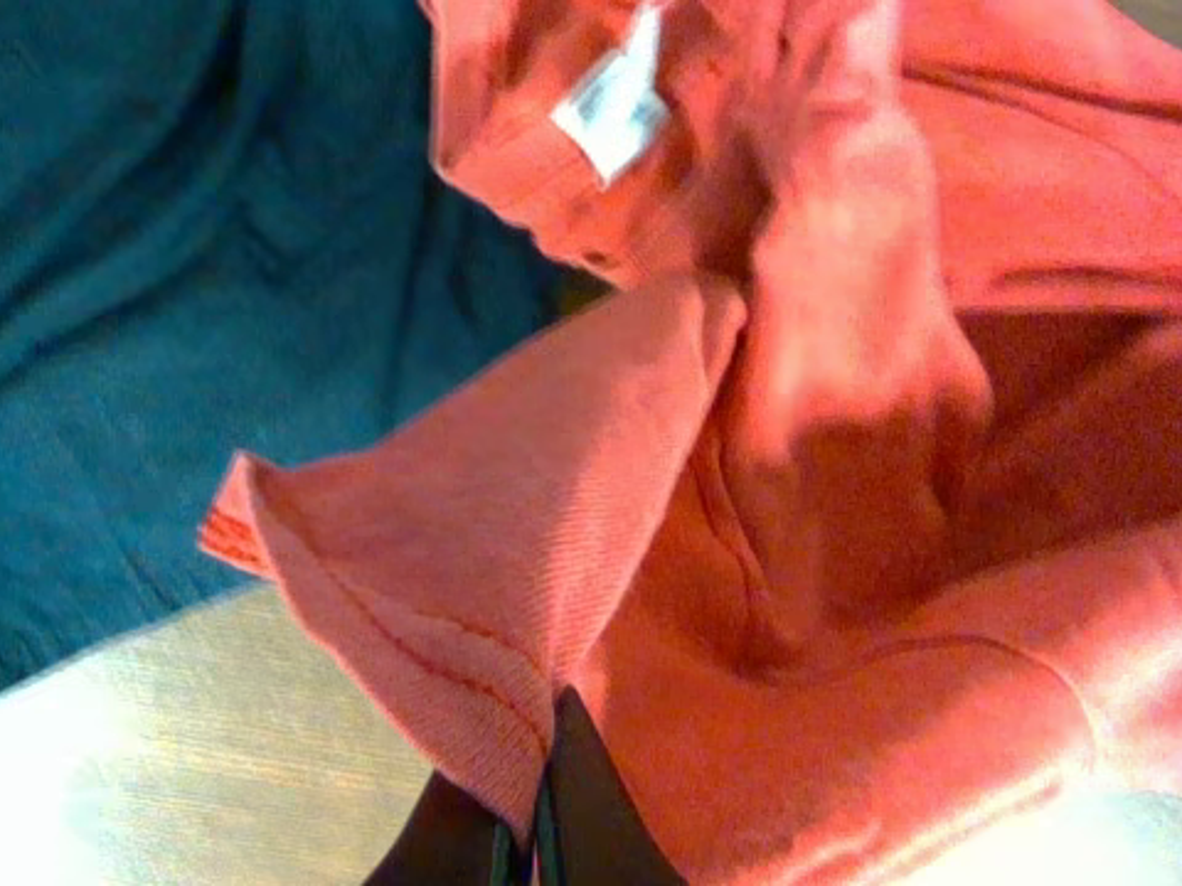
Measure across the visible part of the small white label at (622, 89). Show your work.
True size ≈ 2.4 cm
Edge pixels: (594, 66), (662, 124)
Apparent size = sqrt((662 - 594)^2 + (124 - 66)^2) = 89 px
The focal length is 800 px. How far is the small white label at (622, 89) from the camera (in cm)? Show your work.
Depth = focal length * true size / apparent size = 800 * 2.4 / 89 = 21.6 cm
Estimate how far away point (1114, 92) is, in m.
0.241
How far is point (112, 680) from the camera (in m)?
0.269
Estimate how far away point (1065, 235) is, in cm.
24.2
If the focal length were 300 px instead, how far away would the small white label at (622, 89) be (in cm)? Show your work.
Depth = focal length * true size / apparent size = 300 * 2.4 / 89 = 8.1 cm
